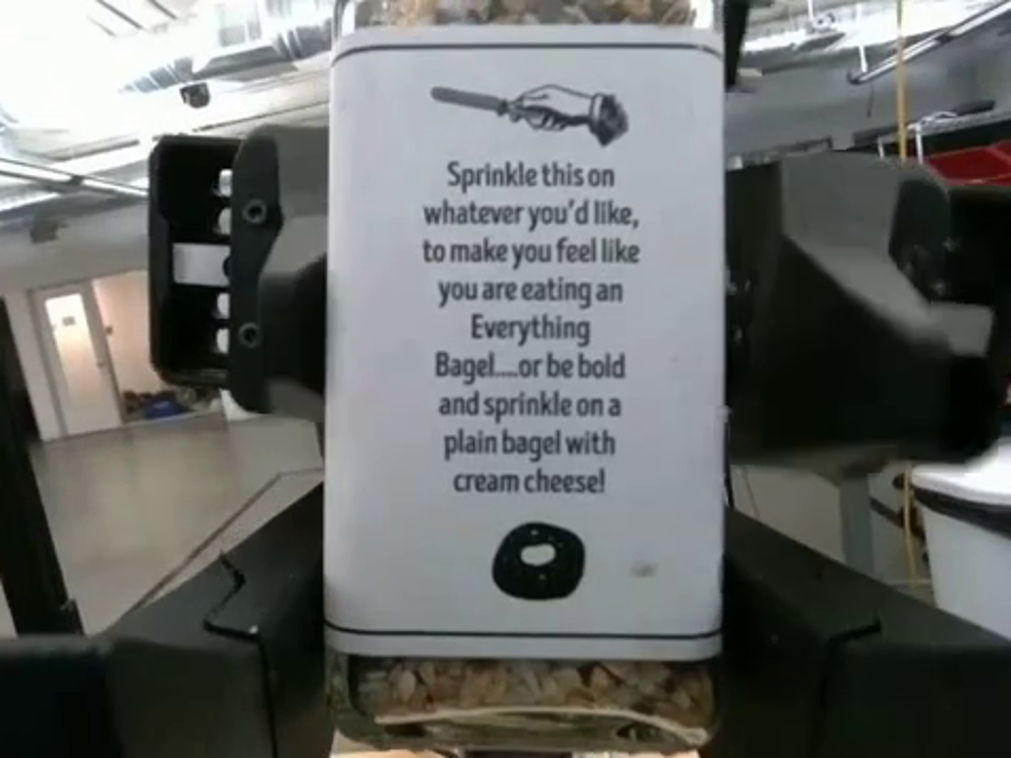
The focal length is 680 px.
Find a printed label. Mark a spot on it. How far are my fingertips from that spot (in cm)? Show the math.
Where the fingertips would meet: at (493, 501), depth ~ 10.9 cm
Printed label: at (524, 381), depth ~ 7.0 cm
Ahead = object depth - fingertip depth = 7.0 - 10.9 = -3.9 cm
Right of the fingertips ~ -0.1 cm
Down from the fingertips ~ -1.9 cm
Distance = sqrt(ahead**2 + right**2 + down**2) = sqrt((-3.9)**2 + (-0.1)**2 + (-1.9)**2) = 4.3 cm
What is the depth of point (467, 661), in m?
0.07
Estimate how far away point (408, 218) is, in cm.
7.1
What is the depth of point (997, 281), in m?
0.14
